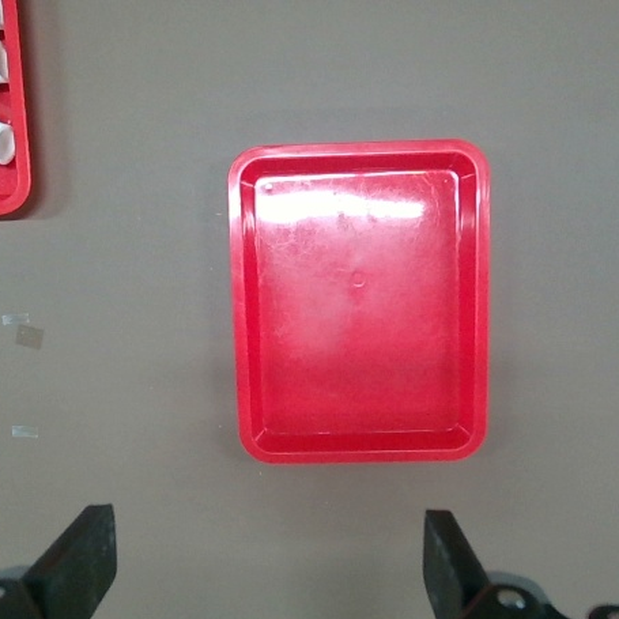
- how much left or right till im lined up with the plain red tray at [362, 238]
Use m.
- The left/right displacement of the plain red tray at [362, 238] relative to the tool tip is 0.071 m right.
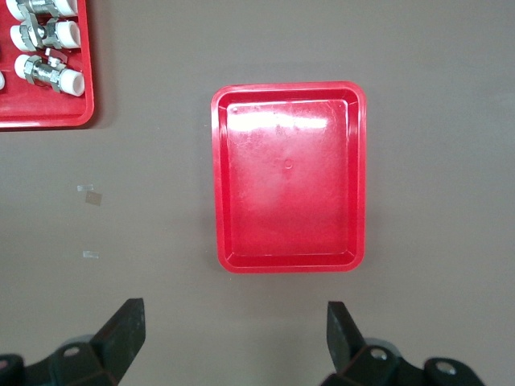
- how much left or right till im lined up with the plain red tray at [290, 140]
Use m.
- The left/right displacement of the plain red tray at [290, 140] relative to the tool tip is 0.071 m right.
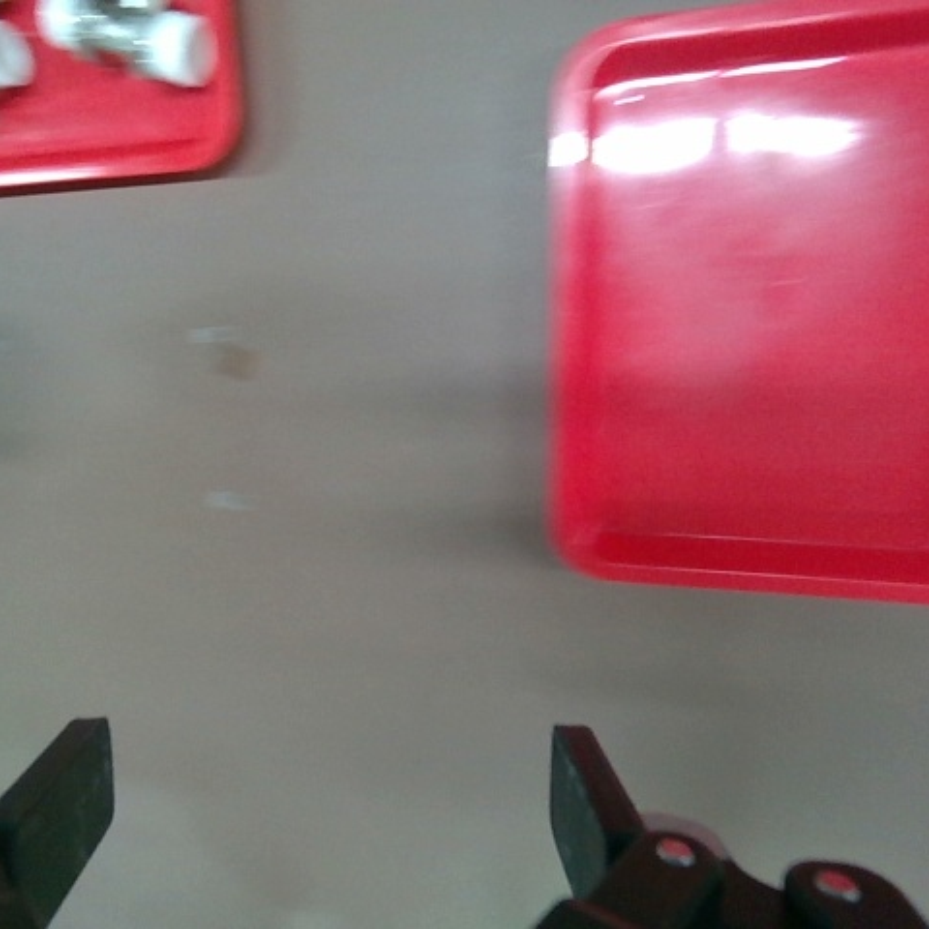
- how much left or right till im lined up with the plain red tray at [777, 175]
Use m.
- The left/right displacement of the plain red tray at [777, 175] relative to the tool tip is 0.238 m right.
